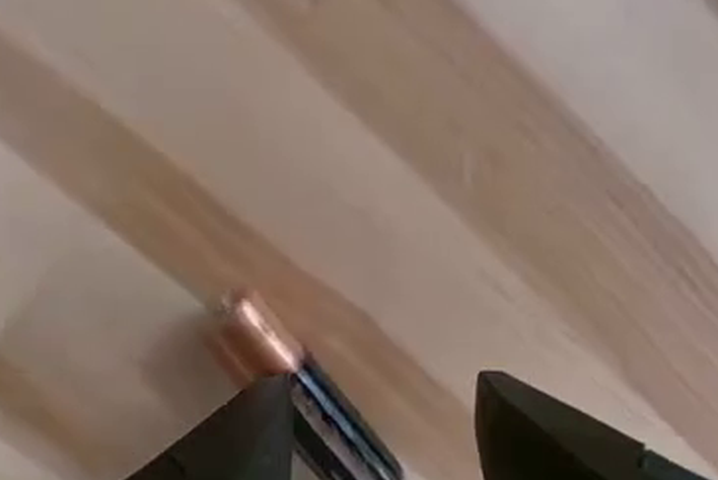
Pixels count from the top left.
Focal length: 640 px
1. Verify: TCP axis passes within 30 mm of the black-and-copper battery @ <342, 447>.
Yes.
